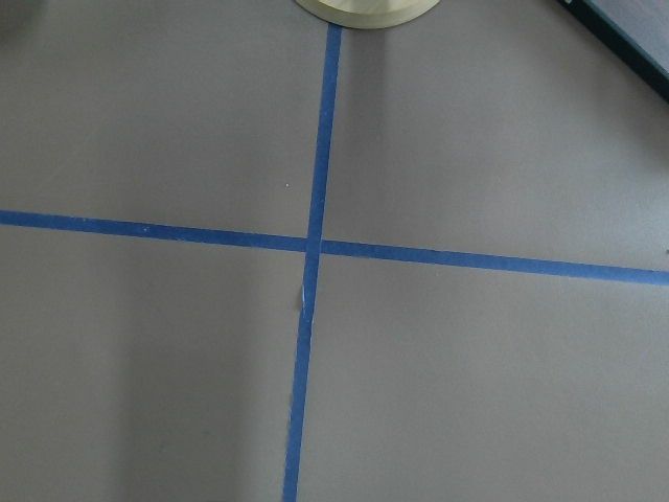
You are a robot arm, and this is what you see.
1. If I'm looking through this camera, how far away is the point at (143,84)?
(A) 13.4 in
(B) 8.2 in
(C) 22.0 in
A
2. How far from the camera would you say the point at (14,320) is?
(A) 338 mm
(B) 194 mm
A
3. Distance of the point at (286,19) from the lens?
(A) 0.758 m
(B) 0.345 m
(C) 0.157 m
B
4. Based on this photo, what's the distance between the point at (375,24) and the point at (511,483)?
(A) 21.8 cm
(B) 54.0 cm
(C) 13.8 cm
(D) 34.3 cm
D
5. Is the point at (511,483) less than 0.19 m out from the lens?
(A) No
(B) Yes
A
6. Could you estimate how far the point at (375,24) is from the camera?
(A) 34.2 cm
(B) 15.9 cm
A
